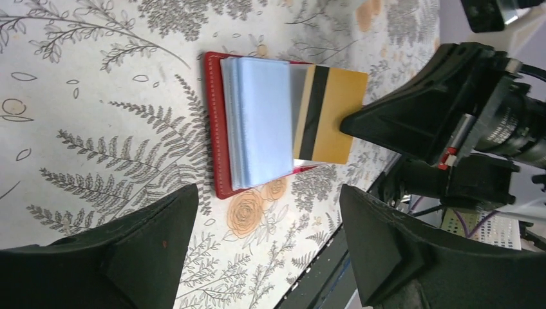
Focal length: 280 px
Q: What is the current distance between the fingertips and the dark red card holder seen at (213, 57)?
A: approx. 4 in
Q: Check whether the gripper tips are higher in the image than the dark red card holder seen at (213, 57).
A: no
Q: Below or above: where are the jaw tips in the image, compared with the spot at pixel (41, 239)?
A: above
